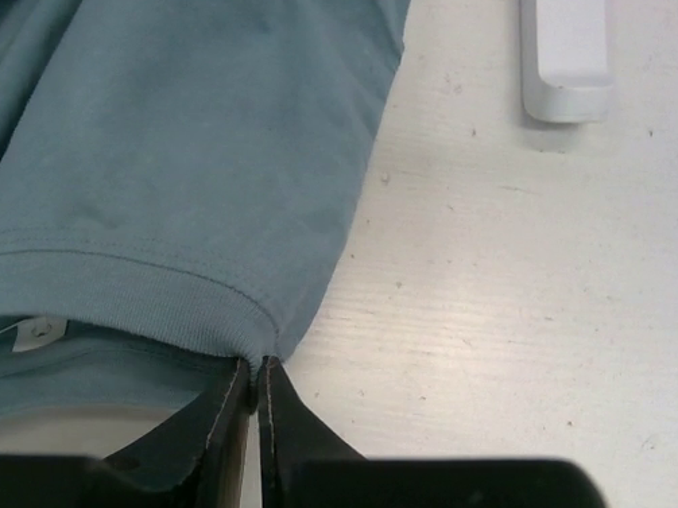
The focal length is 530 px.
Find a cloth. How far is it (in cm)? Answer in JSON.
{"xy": [124, 158], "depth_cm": 17.9}
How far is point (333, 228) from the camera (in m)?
0.191
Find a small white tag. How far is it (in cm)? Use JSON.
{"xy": [41, 330], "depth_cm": 19.7}
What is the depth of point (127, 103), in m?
0.183
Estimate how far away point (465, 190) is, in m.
0.238
